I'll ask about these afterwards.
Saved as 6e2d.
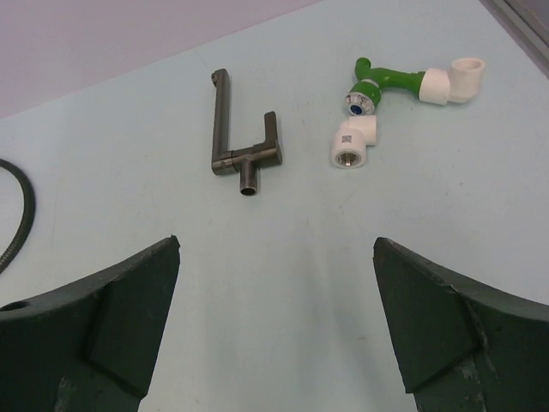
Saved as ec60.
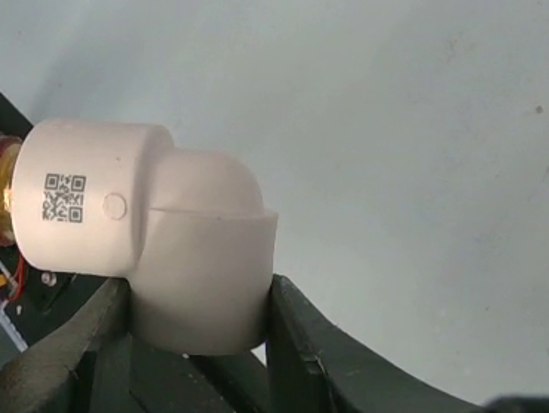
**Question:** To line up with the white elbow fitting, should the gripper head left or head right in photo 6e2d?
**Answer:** Right

